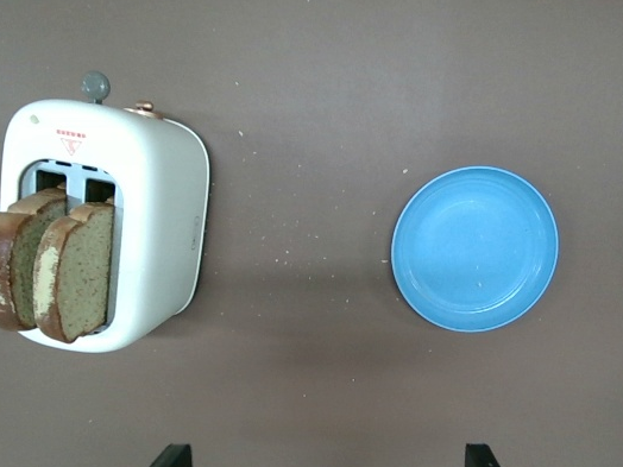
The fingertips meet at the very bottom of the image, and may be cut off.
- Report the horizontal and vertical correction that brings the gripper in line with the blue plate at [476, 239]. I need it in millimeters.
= right: 151, up: 76
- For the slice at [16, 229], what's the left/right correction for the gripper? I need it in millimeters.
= left: 243
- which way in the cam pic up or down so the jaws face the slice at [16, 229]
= up
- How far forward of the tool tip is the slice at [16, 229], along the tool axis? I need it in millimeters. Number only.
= 179
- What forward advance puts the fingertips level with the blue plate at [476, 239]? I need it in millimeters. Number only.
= 404
